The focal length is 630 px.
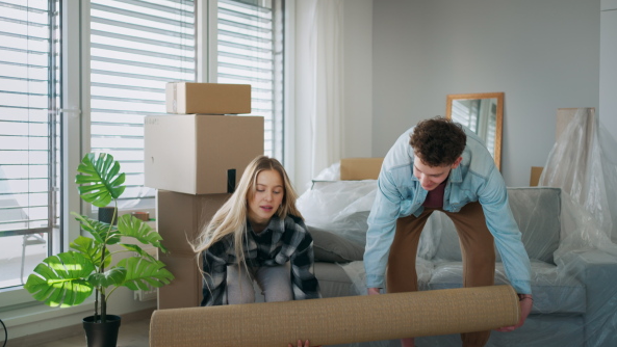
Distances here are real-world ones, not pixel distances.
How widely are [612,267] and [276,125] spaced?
8.57 ft

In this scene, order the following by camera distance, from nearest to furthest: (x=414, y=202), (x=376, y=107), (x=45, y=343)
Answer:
(x=414, y=202), (x=45, y=343), (x=376, y=107)

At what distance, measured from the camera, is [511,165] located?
14.4 ft

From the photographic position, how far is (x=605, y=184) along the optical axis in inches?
128

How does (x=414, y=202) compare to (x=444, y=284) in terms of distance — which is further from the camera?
(x=444, y=284)

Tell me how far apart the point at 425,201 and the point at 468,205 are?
0.53 ft

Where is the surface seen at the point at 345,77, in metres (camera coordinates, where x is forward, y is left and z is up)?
(4.87, -0.29, 0.74)

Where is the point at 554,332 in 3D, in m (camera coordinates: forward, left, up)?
(2.60, -1.01, -0.66)

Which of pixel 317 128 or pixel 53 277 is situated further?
pixel 317 128

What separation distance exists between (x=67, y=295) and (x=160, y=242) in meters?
0.53

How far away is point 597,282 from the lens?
259 cm

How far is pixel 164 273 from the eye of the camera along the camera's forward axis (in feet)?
9.41

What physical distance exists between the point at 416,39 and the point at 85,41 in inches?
103

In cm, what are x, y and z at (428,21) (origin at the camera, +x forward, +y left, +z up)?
(483, -91, 116)

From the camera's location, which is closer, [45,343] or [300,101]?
[45,343]

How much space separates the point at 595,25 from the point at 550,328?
226cm

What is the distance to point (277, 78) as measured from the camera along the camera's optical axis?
4.61 metres

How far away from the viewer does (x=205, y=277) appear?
6.96 feet

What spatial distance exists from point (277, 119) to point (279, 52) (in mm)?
493

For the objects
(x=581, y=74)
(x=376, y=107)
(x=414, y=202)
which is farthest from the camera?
(x=376, y=107)

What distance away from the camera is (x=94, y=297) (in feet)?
11.1

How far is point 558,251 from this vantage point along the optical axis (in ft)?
9.38

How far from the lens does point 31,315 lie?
3048 mm
